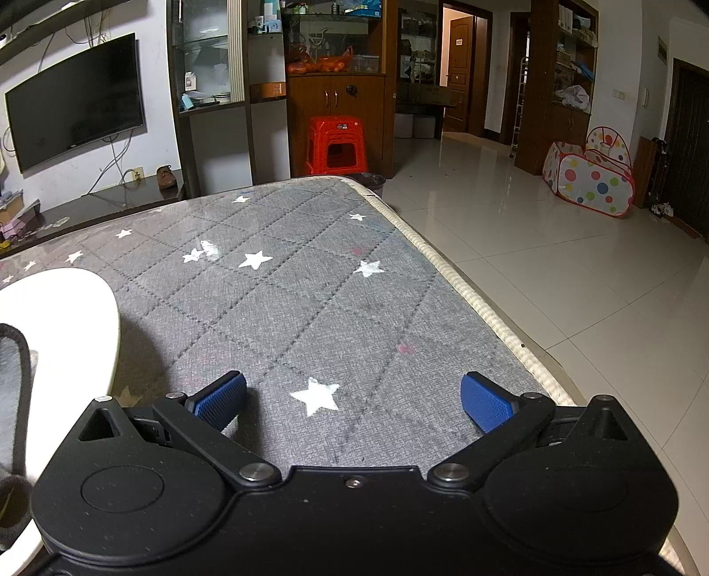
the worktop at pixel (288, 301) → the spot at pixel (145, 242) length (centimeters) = 17.7
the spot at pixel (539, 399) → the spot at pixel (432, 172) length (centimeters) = 267.2
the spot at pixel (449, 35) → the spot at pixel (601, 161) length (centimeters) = 339.2
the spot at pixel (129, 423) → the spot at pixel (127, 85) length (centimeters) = 208.8
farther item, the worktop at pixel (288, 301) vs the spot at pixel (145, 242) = spot at pixel (145, 242)
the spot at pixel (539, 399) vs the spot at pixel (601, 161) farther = spot at pixel (601, 161)
